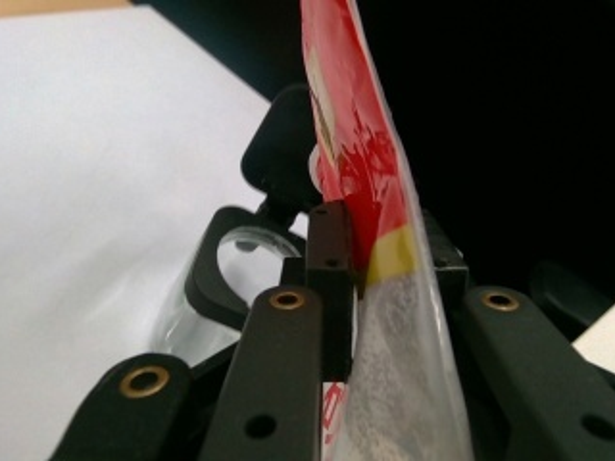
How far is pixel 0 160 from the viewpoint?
0.286m

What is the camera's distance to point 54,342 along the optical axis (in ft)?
0.766

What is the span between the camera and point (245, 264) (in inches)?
13.38

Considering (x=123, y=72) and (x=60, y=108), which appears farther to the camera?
(x=123, y=72)

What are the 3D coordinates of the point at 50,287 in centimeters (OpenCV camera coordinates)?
(-15.1, 3.3, 25.1)

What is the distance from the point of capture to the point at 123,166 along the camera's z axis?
1.107 ft

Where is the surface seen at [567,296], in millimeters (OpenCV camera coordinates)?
(256, 65, 397)

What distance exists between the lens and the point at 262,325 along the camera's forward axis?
6.9 cm

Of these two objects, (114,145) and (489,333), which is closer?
(489,333)

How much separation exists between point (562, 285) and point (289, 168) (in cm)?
32.9

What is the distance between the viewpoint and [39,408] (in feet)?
0.694

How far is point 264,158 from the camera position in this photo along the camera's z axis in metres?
0.241

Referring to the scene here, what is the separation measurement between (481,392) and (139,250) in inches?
10.78

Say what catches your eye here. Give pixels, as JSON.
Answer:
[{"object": "red-and-white plastic pouch", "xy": [369, 193]}]

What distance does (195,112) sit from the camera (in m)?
0.428

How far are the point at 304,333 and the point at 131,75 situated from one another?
16.53 inches

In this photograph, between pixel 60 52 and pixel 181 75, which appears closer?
pixel 60 52

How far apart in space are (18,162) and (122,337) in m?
0.145
